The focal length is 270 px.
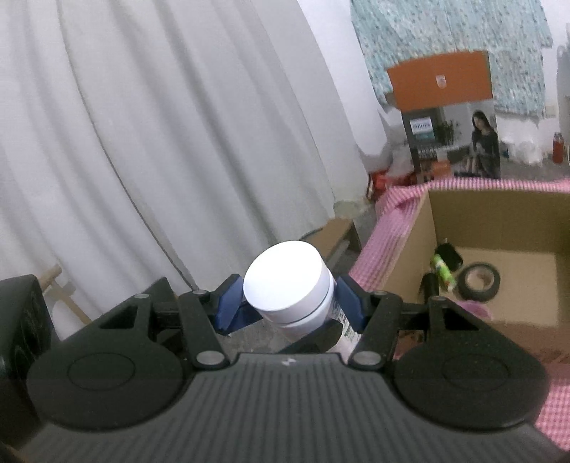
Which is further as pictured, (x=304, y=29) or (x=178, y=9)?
(x=304, y=29)

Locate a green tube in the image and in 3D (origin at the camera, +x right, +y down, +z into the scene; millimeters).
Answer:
[444, 271], at (245, 83, 366)

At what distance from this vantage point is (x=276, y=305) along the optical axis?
0.368 feet

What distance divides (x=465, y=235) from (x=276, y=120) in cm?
117.9

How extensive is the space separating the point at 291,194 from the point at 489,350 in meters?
1.426

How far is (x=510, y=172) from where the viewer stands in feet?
3.916

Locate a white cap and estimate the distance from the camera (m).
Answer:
[289, 292], 0.115 m

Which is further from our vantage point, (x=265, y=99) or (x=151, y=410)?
(x=265, y=99)

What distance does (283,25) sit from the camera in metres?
1.218

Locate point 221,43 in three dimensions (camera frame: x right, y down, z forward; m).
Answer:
(-0.335, -0.867, 1.080)

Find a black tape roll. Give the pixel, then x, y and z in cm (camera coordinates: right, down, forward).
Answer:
[479,280], at (29.3, 9.5, 32.6)

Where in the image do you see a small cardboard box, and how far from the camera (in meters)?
[338,232], 1.143 meters

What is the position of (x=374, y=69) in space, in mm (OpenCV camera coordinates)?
(609, -1065, 1624)

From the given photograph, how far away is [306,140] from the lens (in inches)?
58.58

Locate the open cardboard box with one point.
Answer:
(499, 210)

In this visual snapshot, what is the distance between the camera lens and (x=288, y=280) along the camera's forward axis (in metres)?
0.120

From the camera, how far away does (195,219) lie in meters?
1.127

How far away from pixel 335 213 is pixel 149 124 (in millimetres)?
1175

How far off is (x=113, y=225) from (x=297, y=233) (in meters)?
0.977

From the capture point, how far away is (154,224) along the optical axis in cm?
98.5

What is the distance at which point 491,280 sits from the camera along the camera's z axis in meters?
0.306

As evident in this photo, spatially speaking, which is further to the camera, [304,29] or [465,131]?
[304,29]
